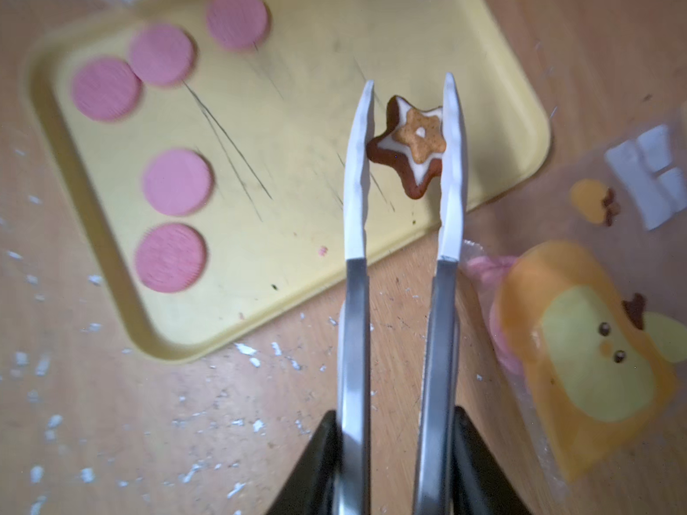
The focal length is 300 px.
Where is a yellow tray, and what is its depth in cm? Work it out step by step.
Position in the image: (279, 132)
Opposite edges: (77, 216), (498, 25)
Size in pixels = √((498 - 77)² + (216 - 25)²) = 462 px
Physical size ≈ 31.7 cm
Depth = focal length × physical size / size in pixels = 300 × 31.7 / 462 = 20.6 cm
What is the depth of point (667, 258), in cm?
21.6
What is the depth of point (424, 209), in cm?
21.0
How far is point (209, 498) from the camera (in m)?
0.18
